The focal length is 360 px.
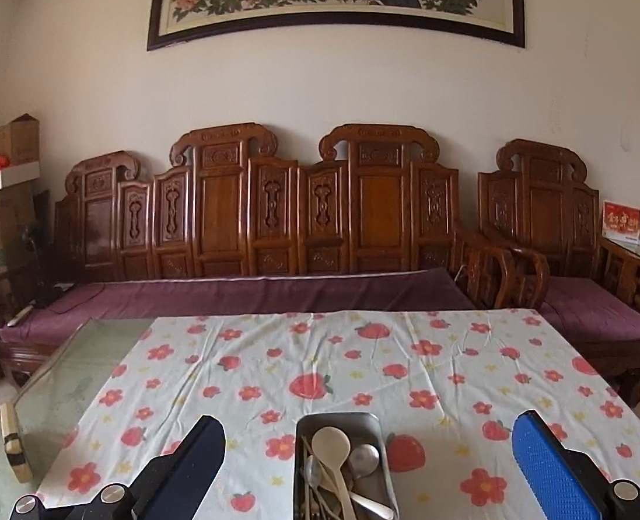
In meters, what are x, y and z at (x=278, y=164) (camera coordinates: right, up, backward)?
(-0.187, 0.420, -1.540)

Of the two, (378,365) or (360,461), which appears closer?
(360,461)

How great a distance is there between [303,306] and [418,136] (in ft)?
2.90

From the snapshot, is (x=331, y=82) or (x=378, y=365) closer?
(x=378, y=365)

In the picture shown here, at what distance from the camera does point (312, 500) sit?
0.39 meters

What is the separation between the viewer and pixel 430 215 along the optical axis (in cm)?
151.2

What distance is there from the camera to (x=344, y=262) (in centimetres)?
155.1

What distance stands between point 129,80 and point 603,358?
7.962 feet

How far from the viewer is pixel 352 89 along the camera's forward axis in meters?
1.48

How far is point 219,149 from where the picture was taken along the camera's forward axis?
1.54 m

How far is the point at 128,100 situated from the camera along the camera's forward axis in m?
1.52

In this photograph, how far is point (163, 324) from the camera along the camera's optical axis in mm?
905

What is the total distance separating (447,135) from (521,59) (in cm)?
59.3

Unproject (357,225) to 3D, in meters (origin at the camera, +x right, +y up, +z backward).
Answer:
(0.160, 0.149, -1.537)

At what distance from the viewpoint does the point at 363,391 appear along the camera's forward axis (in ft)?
2.04

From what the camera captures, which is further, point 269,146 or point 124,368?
point 269,146

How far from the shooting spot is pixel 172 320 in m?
0.93

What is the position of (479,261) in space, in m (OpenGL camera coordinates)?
(0.563, 0.005, -1.186)

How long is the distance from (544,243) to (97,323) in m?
1.84

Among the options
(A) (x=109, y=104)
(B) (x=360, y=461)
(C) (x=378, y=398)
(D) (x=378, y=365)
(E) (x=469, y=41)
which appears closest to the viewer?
(B) (x=360, y=461)

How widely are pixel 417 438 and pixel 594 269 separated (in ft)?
5.08

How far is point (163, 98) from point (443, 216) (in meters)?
1.45

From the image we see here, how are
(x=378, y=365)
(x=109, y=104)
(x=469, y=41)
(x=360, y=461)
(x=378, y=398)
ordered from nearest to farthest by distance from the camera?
(x=360, y=461), (x=378, y=398), (x=378, y=365), (x=469, y=41), (x=109, y=104)
